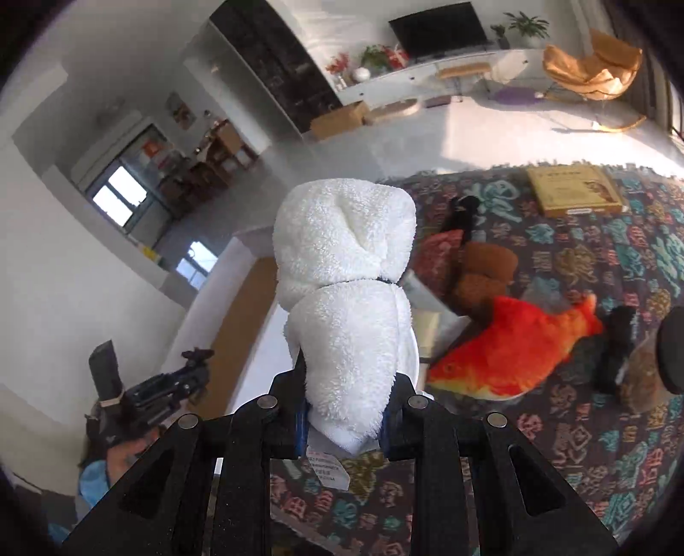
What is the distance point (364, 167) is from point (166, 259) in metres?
3.13

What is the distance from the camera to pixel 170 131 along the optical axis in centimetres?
360.4

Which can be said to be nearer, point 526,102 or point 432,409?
point 432,409

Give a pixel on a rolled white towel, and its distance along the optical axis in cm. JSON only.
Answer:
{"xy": [346, 282], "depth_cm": 10.3}

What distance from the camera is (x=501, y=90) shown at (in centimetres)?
161.9

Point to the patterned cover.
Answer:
(599,427)

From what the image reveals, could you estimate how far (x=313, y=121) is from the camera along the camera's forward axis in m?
2.62

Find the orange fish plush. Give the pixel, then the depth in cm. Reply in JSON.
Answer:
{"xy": [521, 350], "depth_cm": 23.9}

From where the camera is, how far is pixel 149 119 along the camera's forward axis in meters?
3.35

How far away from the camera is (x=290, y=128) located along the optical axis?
3.70m

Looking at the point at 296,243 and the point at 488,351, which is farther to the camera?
the point at 488,351

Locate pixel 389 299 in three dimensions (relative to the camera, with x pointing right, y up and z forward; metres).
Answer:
(0.020, -0.006, 0.104)

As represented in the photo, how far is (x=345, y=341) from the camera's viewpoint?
3.58 inches

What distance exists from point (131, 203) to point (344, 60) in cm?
409.2

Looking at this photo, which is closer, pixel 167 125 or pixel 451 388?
pixel 451 388

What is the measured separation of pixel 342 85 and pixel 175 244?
325.4cm

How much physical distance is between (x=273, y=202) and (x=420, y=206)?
211.9 cm

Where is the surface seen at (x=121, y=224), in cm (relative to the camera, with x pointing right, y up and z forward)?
(-377.4, 103.0, 336.1)

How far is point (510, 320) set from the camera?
25.6 cm

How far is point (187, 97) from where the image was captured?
3.04 m
